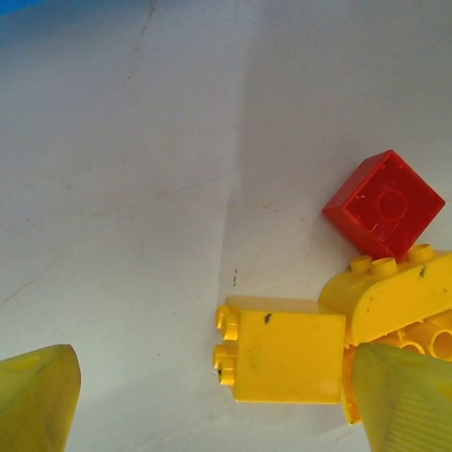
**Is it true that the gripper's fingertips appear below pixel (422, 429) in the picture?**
No.

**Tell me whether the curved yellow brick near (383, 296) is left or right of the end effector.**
The answer is right.

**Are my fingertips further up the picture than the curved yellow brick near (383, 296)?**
No.

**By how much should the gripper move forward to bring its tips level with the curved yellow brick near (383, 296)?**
1.6 inches forward.

